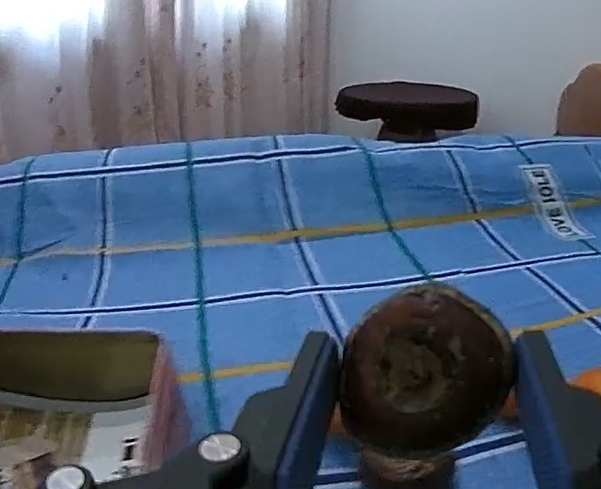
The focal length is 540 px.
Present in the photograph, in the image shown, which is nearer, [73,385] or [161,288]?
[73,385]

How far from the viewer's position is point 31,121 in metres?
1.134

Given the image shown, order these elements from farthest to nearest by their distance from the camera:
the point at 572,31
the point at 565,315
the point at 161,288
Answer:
1. the point at 572,31
2. the point at 161,288
3. the point at 565,315

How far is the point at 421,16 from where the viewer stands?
7.637ft

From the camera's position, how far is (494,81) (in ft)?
7.592

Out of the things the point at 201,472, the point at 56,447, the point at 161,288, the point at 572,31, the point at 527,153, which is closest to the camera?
the point at 201,472

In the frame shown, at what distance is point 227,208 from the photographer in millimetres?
427

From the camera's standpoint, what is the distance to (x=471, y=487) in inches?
7.66

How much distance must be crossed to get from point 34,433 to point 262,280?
0.187m

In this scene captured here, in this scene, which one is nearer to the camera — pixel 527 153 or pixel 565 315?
pixel 565 315

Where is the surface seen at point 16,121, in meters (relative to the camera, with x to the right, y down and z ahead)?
(-0.686, -0.268, 1.108)

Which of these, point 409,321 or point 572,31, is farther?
point 572,31

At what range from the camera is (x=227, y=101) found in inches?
73.60

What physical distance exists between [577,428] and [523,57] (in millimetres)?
2523

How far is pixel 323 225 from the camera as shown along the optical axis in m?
0.422

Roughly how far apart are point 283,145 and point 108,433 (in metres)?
0.296

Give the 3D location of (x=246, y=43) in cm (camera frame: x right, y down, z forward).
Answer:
(-23.6, -77.5, 197.8)

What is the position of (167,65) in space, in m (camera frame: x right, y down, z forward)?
(-0.412, -0.511, 1.481)

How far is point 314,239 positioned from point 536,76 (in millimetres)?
2247

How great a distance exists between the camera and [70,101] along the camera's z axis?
47.74 inches

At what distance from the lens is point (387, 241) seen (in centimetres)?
40.7

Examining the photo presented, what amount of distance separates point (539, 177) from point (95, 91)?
4.004ft

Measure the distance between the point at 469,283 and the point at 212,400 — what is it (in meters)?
0.191
